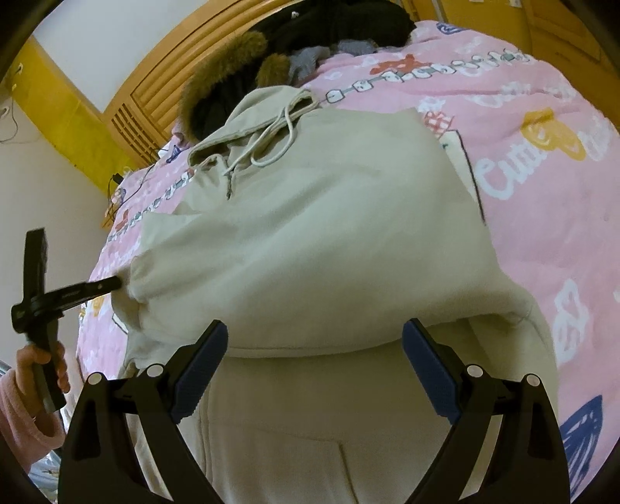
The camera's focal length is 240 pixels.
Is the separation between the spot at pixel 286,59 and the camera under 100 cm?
yes

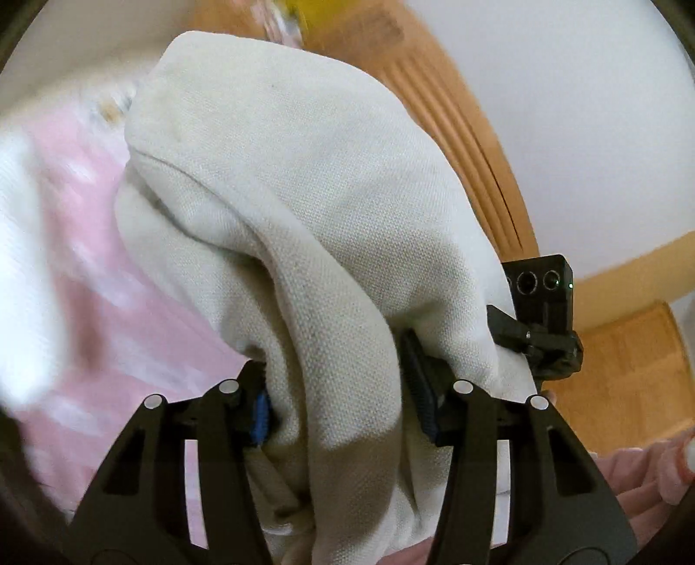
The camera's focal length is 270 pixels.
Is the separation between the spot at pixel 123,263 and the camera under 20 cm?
no

